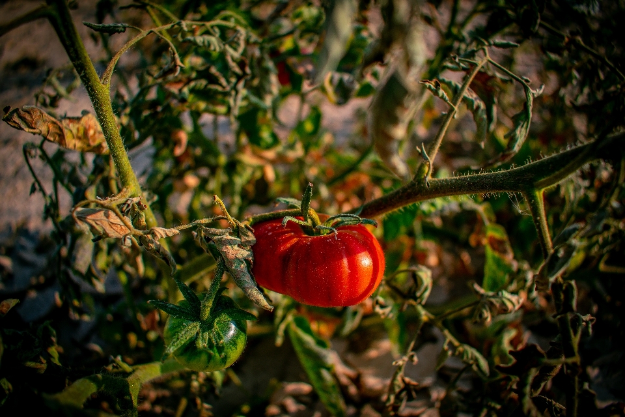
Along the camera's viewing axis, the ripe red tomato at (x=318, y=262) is 10in out.
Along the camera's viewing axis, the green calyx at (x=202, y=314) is 10in out.
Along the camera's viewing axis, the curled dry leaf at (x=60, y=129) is 11in out.
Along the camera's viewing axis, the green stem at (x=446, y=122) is 10in out.
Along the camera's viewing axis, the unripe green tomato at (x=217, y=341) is 10in out.
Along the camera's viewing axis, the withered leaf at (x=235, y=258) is 10in out.
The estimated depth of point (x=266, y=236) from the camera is 11in.
